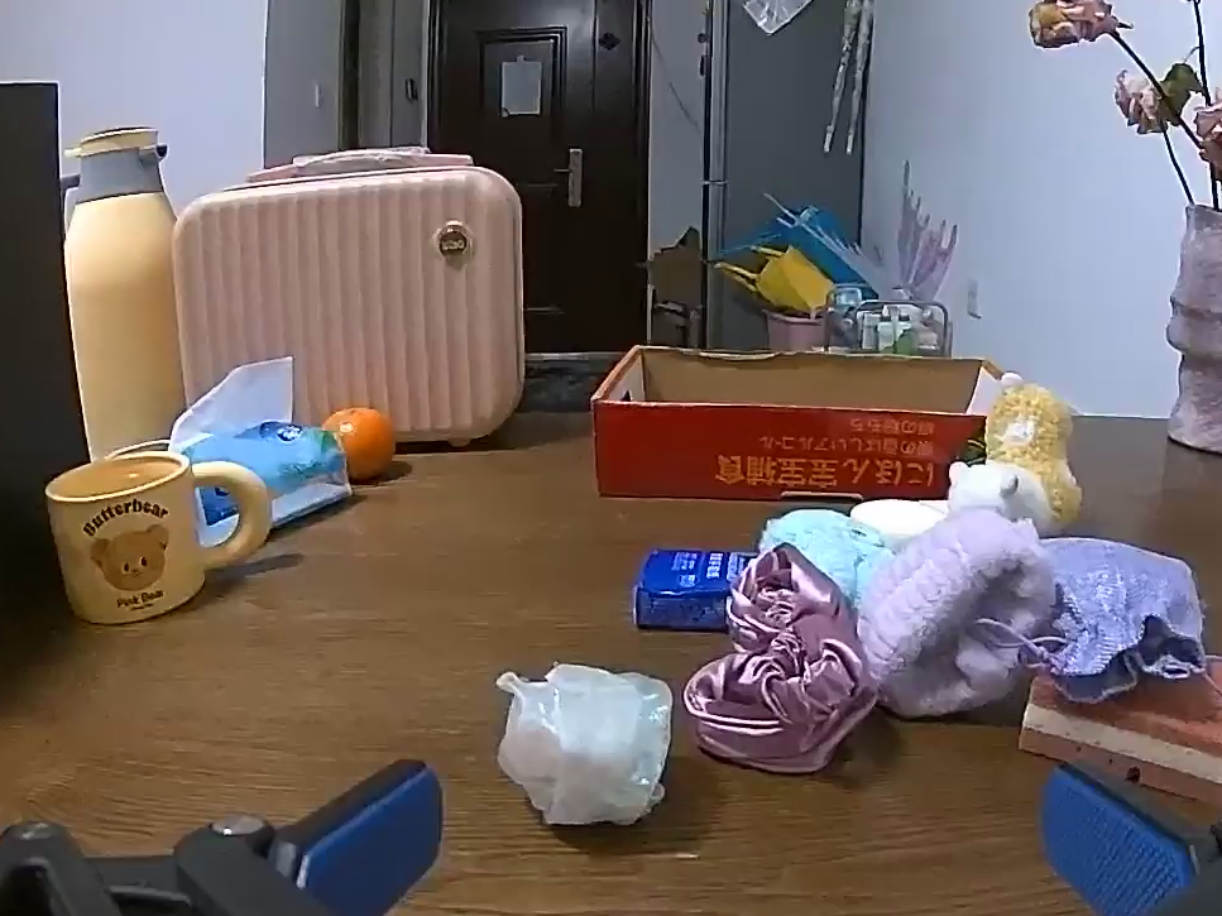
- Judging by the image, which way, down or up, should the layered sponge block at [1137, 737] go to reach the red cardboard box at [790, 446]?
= up
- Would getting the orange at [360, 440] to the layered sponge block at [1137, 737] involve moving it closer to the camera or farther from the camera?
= closer
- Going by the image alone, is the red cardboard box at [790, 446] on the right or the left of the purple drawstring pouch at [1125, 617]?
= left
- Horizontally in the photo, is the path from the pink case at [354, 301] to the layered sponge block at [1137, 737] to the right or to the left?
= right
